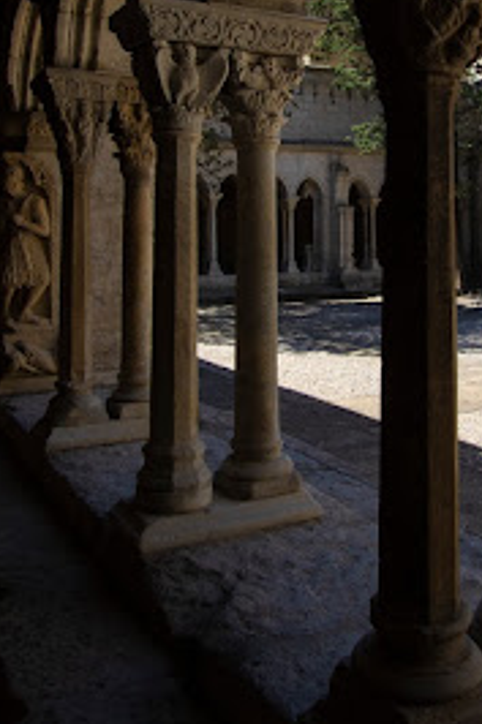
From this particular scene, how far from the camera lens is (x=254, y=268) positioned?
11.2ft

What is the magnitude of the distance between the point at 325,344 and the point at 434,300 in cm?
1006

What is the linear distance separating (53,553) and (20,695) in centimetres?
111

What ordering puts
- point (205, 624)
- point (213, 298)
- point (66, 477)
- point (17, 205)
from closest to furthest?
point (205, 624)
point (66, 477)
point (17, 205)
point (213, 298)

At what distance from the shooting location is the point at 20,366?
6004 millimetres

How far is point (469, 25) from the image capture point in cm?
180

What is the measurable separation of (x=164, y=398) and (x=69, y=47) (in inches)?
85.7

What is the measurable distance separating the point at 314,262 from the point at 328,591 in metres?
18.8

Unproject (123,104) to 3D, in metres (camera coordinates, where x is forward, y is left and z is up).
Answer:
(4.46, 0.61, 1.33)

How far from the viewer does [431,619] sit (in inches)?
75.3

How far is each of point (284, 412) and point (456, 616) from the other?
572 cm

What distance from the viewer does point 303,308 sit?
17121mm

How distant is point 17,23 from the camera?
545 cm

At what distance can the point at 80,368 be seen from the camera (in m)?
4.78

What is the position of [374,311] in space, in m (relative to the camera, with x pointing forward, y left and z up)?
(15.97, -2.43, 0.94)

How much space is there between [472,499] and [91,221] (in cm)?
264

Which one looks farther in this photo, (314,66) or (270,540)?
(314,66)

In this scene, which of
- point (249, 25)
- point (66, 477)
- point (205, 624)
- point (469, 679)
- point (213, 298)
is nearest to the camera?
point (469, 679)

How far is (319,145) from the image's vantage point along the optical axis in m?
20.6

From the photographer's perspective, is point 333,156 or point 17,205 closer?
point 17,205

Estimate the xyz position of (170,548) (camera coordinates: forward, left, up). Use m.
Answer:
(3.21, 0.23, -0.62)

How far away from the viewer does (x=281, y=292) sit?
19.9 metres

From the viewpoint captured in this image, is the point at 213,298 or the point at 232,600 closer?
the point at 232,600
